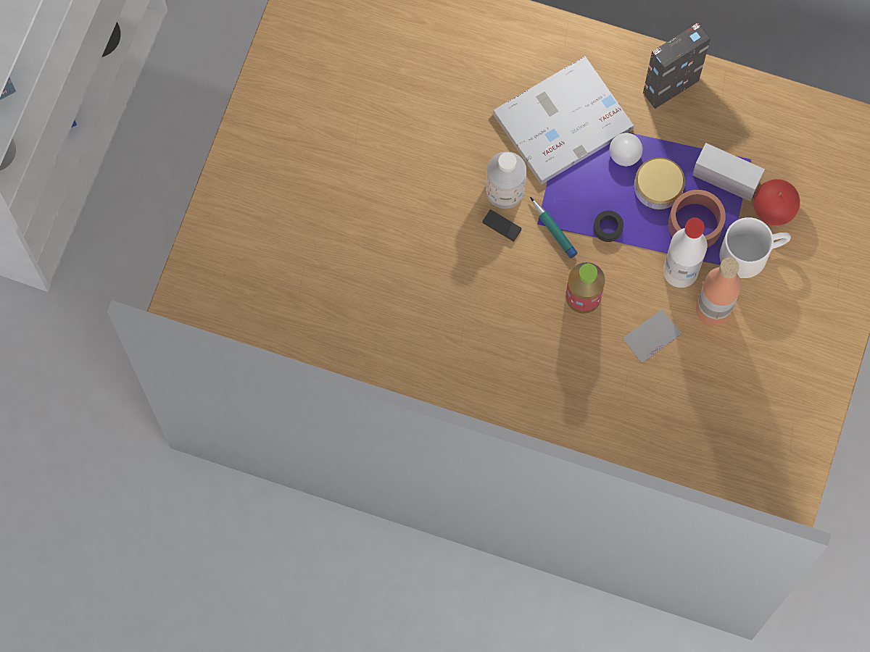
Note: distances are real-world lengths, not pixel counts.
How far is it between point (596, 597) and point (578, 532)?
1.452 ft

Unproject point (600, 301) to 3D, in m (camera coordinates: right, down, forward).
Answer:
(0.280, -0.042, 3.957)

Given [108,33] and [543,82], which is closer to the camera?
[543,82]

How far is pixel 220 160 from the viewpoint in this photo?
13.254ft

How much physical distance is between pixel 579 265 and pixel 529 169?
0.799ft

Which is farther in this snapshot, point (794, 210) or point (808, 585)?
point (808, 585)

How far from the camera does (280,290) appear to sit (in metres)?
3.97

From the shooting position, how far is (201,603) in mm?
4515

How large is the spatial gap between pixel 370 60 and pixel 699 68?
57.3cm

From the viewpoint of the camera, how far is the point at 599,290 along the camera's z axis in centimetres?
387.0

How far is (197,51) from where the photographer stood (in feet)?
15.90

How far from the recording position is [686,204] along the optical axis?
400.9 centimetres

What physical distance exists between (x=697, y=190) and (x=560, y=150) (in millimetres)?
245

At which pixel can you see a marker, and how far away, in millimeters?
[555, 230], 3981 millimeters

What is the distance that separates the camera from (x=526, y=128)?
13.233 feet

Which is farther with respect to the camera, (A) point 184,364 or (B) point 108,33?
(B) point 108,33

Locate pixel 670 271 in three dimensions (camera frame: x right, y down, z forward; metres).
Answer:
(0.394, -0.092, 3.920)

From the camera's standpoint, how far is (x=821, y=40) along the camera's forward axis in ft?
14.37
